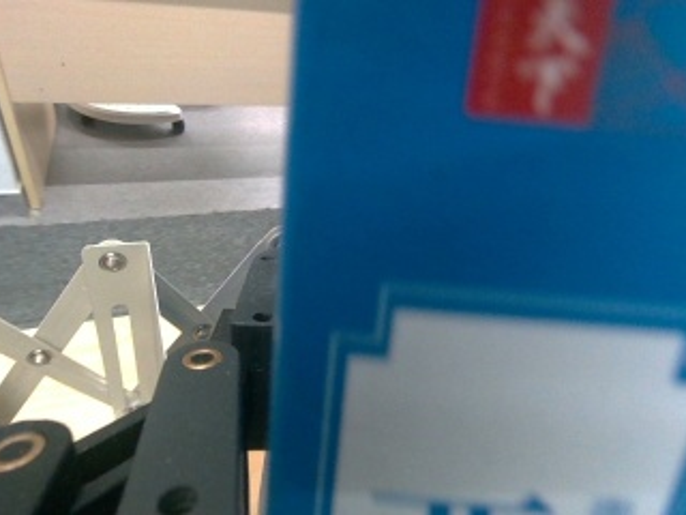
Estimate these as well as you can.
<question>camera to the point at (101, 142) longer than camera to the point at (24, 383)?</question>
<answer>yep</answer>
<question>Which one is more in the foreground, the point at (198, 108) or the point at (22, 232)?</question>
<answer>The point at (22, 232) is in front.</answer>
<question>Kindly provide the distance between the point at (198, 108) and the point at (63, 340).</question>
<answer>2.02 metres</answer>
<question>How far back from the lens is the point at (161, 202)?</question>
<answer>Somewhere near 1.48 metres.</answer>
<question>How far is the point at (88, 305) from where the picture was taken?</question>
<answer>Approximately 0.18 metres.</answer>
